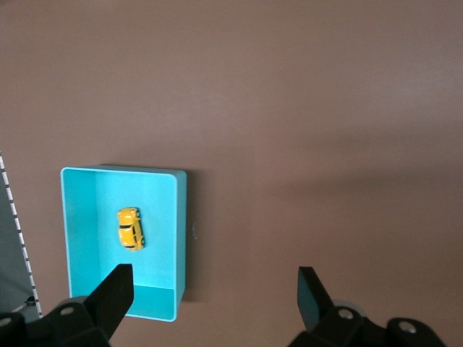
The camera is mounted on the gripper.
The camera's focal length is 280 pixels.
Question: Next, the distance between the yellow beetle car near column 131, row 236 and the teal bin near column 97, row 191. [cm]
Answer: About 14.0 centimeters.

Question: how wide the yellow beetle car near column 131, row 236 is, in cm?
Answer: The yellow beetle car near column 131, row 236: about 4.9 centimeters.

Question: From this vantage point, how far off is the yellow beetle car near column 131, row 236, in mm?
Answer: Its depth is about 638 millimeters.

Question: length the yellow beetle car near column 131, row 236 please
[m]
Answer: I'd say 0.102 meters.

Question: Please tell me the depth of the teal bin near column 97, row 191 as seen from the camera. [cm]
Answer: Roughly 66.6 centimeters.

